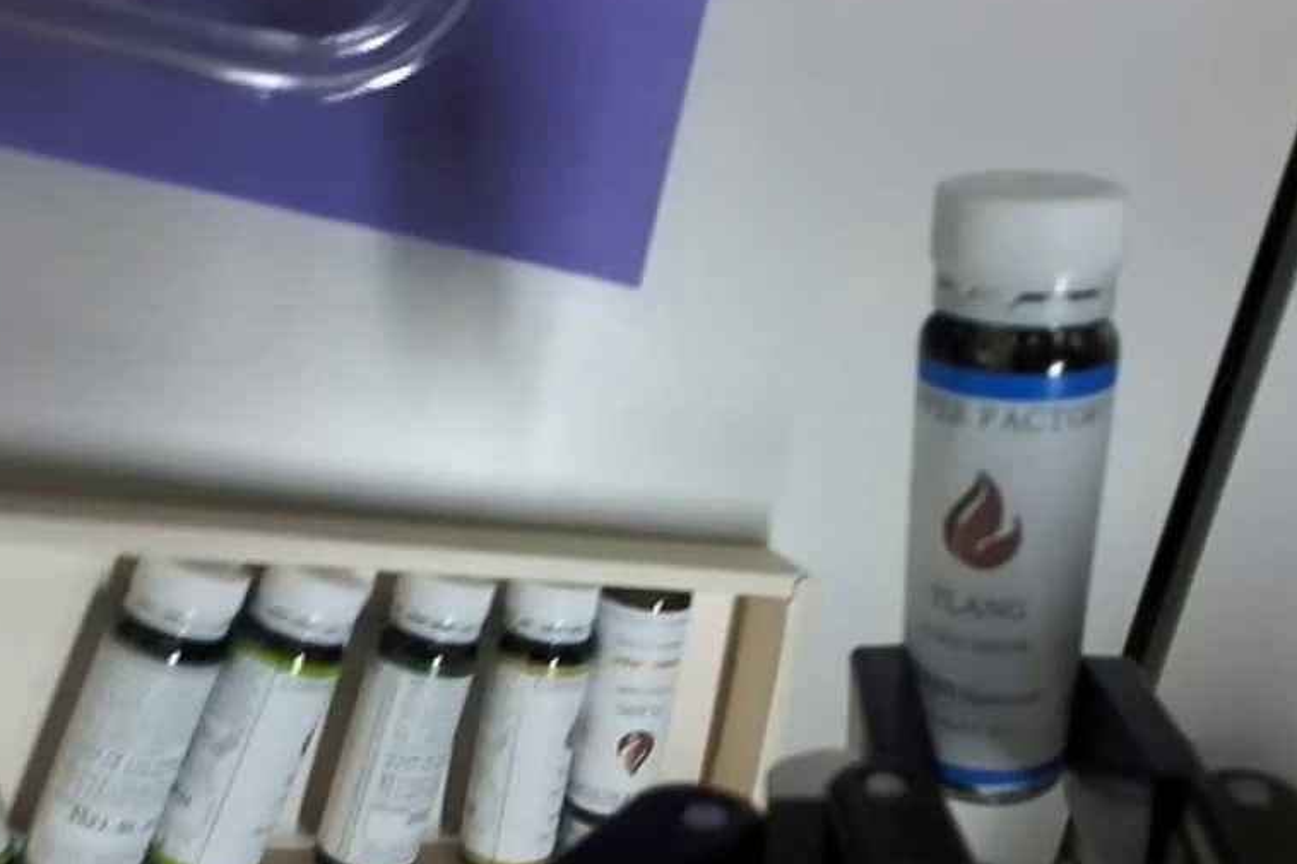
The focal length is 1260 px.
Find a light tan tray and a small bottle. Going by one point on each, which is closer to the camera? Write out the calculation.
Light tan tray: at (698, 563), depth: about 30.9 cm
Small bottle: at (1015, 488), depth: about 14.7 cm
Comparison: 14.7 < 30.9
Answer: small bottle
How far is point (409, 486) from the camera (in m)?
0.295
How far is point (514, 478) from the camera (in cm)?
30.5
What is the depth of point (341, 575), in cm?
27.6
